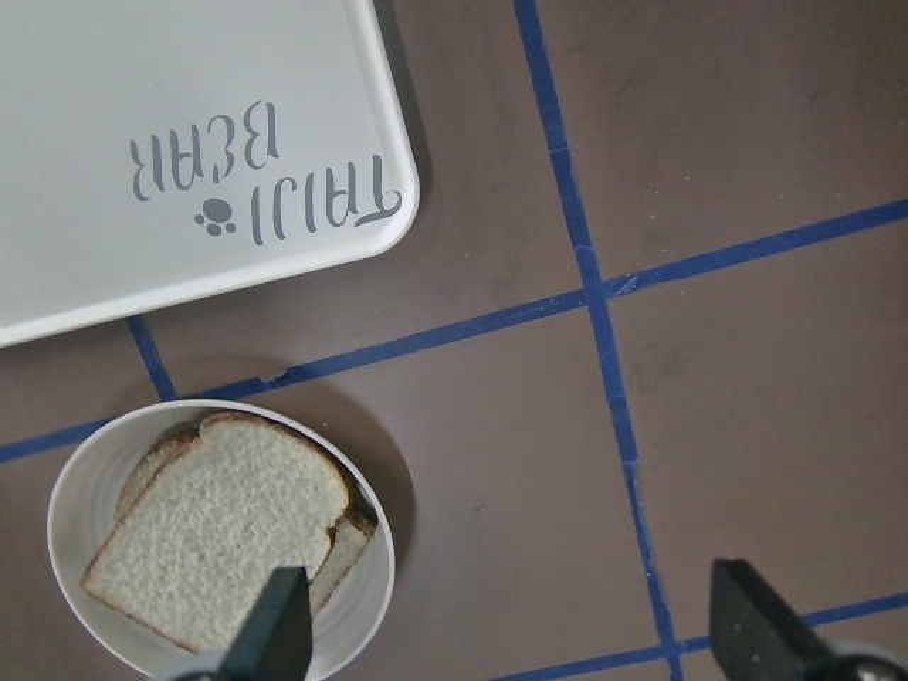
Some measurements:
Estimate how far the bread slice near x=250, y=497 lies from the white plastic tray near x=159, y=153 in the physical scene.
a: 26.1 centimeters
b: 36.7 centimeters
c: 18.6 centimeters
c: 18.6 centimeters
